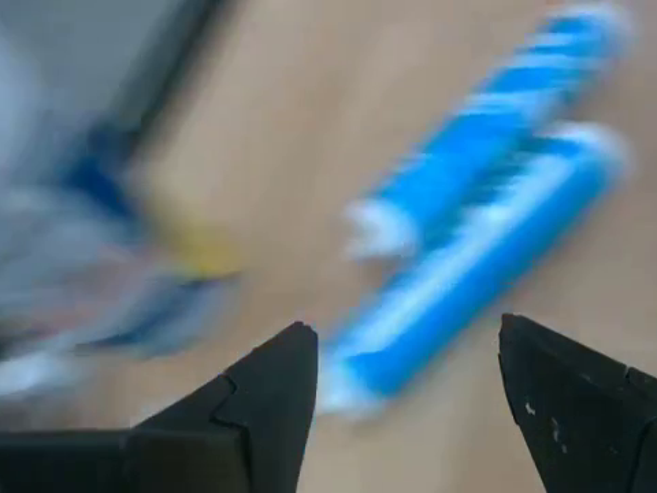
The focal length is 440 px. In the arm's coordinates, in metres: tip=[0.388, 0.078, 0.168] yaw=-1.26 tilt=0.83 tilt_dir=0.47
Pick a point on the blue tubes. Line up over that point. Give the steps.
Blue tubes: at (470, 260)
Where the gripper would land: (433, 412)
Gap right in the image ≈ 0.027 m
Gap up in the image ≈ 0.070 m
Image right, in the arm's axes = (cos(yaw), sin(yaw)) = (cos(-1.26), sin(-1.26)) = (0.306, -0.952)
Image up, in the arm's axes = (-sin(yaw), cos(yaw)) = (0.952, 0.306)
Move = gap right · image right + gap up · image up = 0.027 · (0.306, -0.952) + 0.070 · (0.952, 0.306) = (0.075, -0.004) m
Goal = tip + move = (0.388, 0.078) + (0.075, -0.004) = (0.463, 0.074) m
Length of the move = √(0.075² + (-0.004)²) = 0.075 m
Lined up already (within 0.02 m)? 0.075 ≥ 0.02, so no
